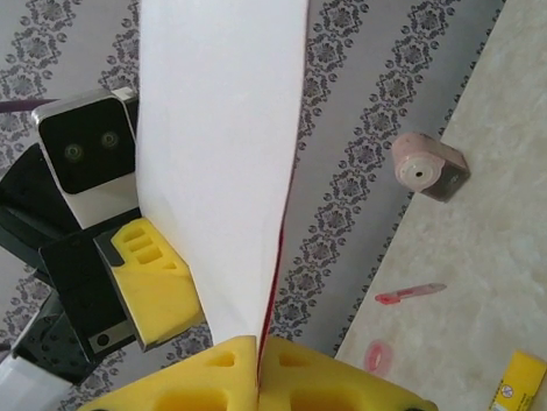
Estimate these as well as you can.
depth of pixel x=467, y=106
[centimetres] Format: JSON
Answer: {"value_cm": 66}
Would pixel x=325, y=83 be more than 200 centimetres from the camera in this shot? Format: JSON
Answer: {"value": false}
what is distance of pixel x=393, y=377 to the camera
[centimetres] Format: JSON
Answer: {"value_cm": 58}
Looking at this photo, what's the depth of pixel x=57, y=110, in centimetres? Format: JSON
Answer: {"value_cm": 21}
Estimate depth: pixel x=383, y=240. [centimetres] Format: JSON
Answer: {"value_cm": 80}
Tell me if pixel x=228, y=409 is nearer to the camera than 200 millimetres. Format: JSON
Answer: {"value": true}
